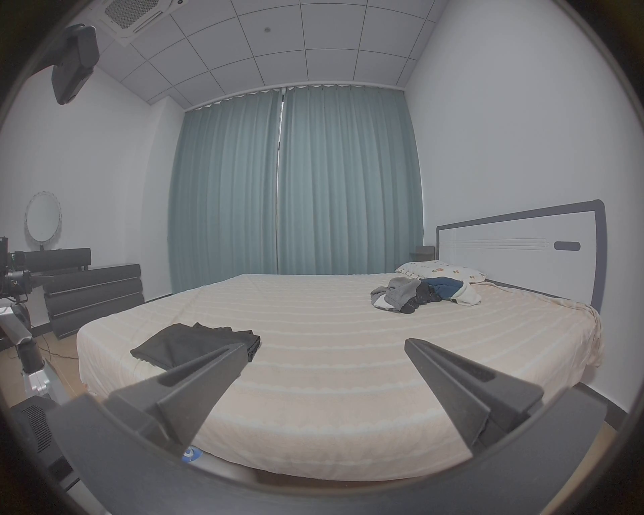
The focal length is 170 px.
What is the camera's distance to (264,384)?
10.90 inches

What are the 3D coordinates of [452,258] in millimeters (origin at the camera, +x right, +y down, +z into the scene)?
(1144, -3, 1306)

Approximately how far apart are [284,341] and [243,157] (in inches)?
85.29

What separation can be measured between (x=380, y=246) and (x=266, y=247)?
49.68 inches

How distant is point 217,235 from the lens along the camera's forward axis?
1880mm

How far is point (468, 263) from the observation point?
109.3cm

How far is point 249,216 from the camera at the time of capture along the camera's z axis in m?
1.86

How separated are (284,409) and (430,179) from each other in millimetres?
2137

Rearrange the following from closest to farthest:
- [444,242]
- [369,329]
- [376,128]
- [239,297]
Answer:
[369,329] → [239,297] → [444,242] → [376,128]

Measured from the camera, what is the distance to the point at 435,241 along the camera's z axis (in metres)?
1.62

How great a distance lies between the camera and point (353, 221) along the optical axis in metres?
1.85

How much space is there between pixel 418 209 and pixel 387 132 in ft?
3.34

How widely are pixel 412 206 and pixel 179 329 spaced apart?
7.237ft

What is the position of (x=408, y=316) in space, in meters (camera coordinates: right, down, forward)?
(0.320, 0.213, 0.581)

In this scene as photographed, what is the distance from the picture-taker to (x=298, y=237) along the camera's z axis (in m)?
1.87

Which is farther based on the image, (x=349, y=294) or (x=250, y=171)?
(x=250, y=171)

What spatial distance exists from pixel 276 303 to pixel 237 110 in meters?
2.59

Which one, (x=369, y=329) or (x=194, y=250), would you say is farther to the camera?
(x=194, y=250)

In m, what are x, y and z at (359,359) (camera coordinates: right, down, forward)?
(0.086, 0.234, 0.362)

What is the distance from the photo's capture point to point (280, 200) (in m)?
1.84

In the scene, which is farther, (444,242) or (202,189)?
(202,189)

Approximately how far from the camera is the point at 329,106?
175.9 centimetres

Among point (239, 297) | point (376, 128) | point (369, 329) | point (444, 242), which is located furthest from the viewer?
point (376, 128)
